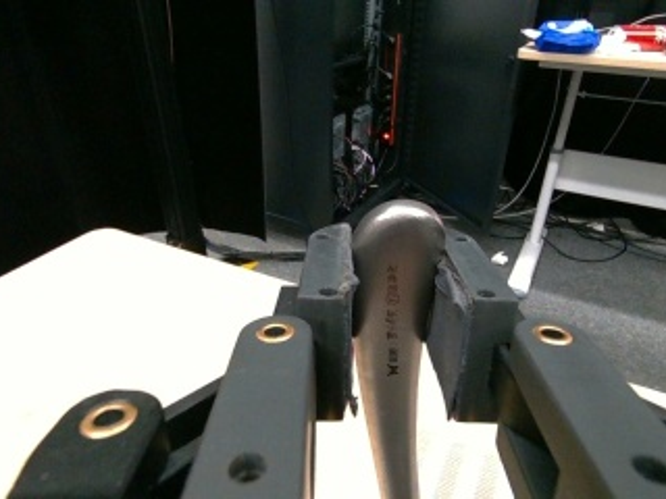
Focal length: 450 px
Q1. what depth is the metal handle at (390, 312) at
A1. 9.4 cm.

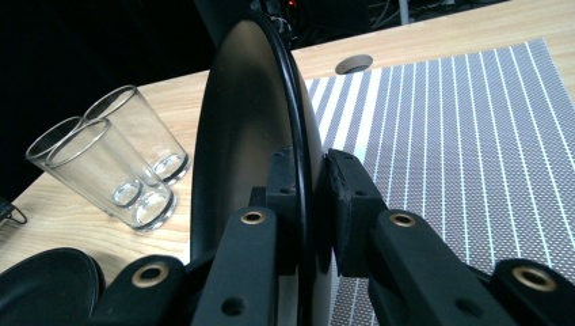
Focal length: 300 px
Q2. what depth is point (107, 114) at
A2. 28.2 cm.

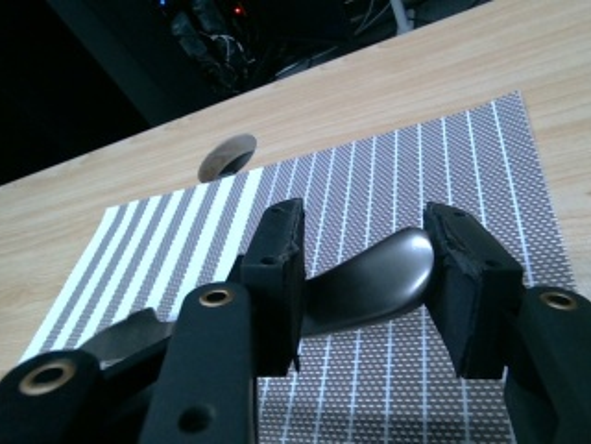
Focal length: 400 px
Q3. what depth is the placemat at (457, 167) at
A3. 18.2 cm.

